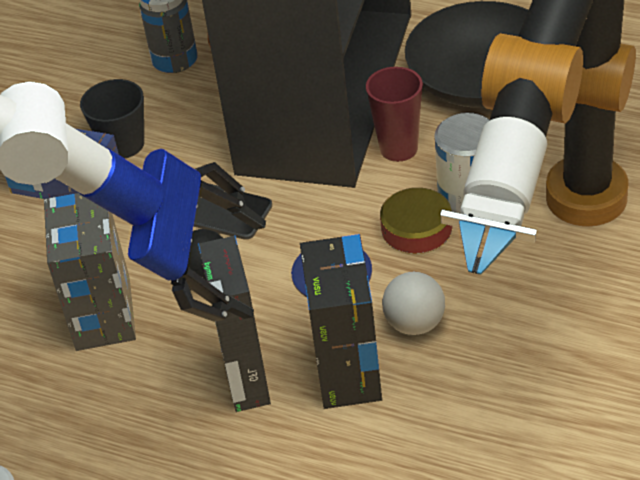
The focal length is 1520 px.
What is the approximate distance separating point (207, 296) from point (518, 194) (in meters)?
0.297

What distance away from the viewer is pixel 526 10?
2.014 metres

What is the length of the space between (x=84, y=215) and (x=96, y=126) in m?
0.265

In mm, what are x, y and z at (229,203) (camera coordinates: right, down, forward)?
(-83, -33, 1393)

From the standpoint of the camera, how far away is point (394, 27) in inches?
82.18

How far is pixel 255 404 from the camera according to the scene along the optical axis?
1654 millimetres

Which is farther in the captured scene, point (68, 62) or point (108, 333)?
point (68, 62)

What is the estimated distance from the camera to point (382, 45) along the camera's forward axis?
2062mm

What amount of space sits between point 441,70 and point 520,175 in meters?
0.650

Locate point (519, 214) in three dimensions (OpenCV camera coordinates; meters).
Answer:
(0.181, -0.023, 1.383)

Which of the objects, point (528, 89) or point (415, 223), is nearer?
point (528, 89)

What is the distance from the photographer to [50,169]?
3.965 feet

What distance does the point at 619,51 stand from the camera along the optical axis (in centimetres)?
165.5

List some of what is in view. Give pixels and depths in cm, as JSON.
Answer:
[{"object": "cup", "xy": [396, 111], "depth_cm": 183.8}]

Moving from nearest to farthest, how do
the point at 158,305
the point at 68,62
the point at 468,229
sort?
the point at 468,229
the point at 158,305
the point at 68,62

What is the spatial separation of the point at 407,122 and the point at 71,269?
46.6 cm

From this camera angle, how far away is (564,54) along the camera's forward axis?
144.0cm

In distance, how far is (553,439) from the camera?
159.2 centimetres
